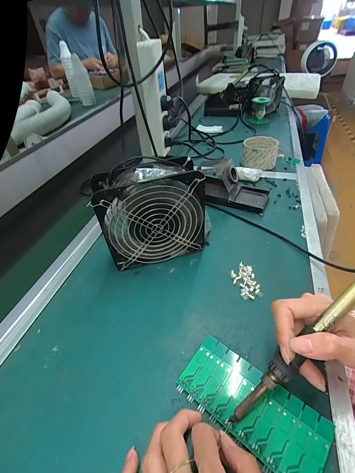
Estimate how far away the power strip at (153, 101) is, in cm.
52.7
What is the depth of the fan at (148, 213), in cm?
36.1
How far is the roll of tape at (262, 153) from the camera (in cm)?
59.6
